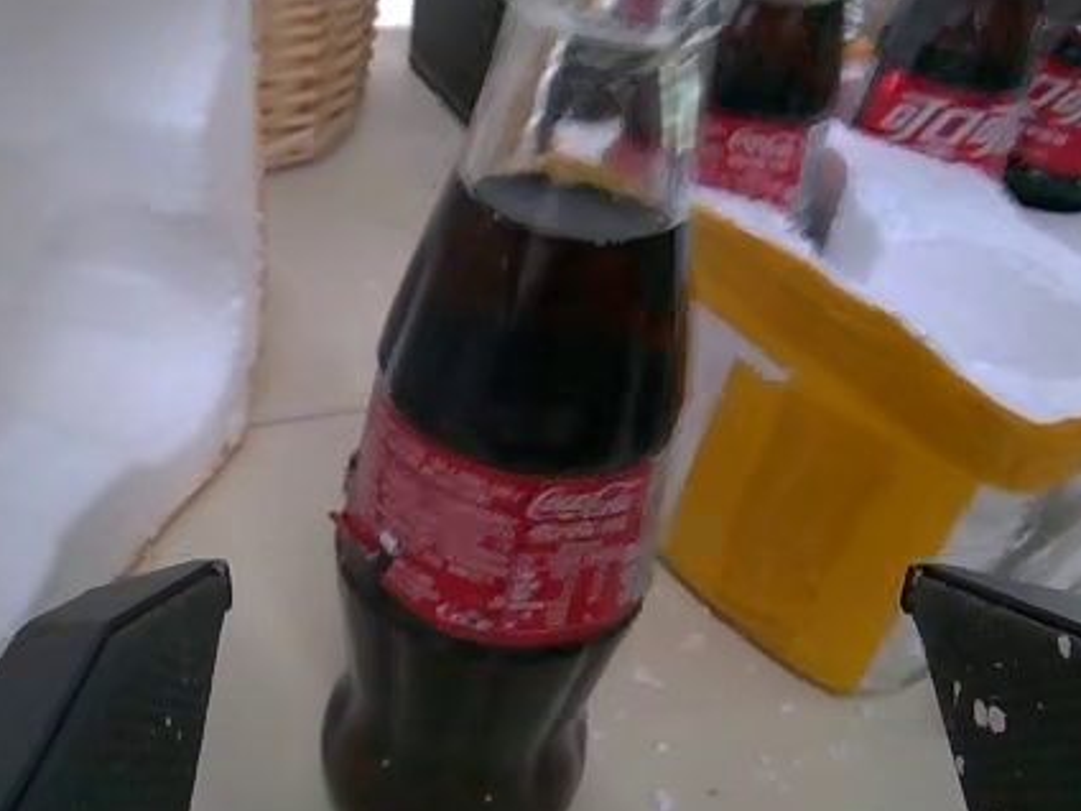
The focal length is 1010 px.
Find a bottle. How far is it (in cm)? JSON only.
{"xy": [495, 513], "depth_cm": 15.9}
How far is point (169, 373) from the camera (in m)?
0.260
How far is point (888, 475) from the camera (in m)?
0.227
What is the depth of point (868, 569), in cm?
24.2
